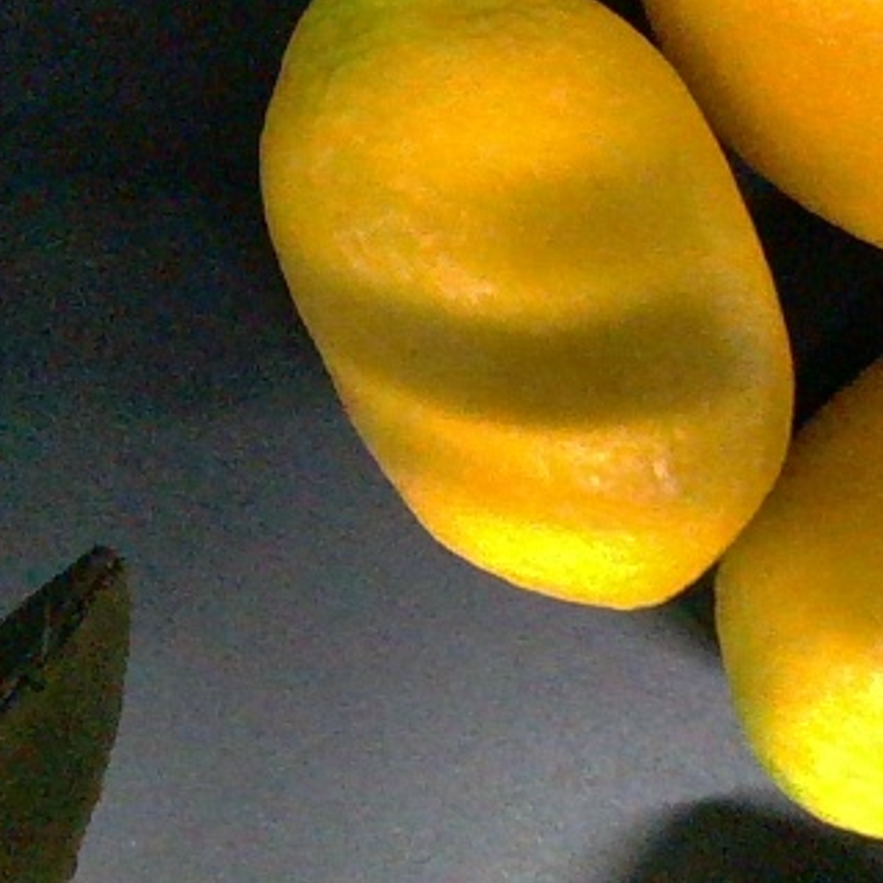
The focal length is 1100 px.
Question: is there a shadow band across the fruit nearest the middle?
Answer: Yes, a dark band of shadow runs across it.

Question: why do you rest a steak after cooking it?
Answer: Resting lets the juices settle so less runs out when you cut it.

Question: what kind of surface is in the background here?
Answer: It's a plain grey surface that gets much darker toward the top.

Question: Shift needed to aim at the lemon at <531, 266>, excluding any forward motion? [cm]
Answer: Left by 0.4 centimetres and up by 2.1 centimetres

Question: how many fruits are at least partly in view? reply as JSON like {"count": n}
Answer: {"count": 3}

